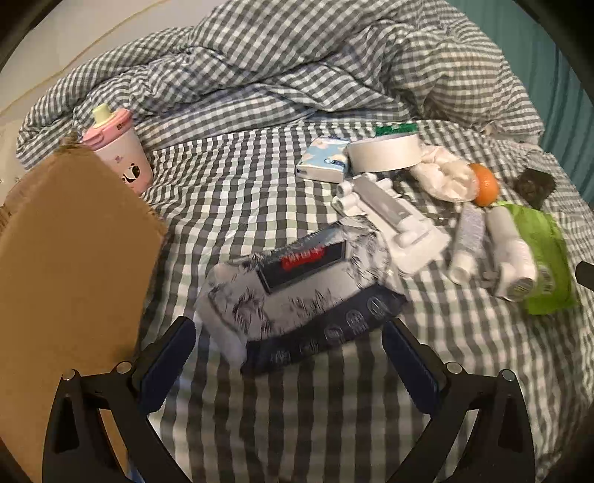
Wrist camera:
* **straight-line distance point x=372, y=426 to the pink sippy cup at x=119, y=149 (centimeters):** 41
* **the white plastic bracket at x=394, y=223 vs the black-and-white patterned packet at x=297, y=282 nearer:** black-and-white patterned packet
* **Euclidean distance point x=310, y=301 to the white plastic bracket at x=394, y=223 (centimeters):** 11
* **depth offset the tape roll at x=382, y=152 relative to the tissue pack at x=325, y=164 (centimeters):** -4
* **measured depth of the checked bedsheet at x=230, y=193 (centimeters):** 24
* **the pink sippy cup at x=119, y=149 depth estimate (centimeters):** 23
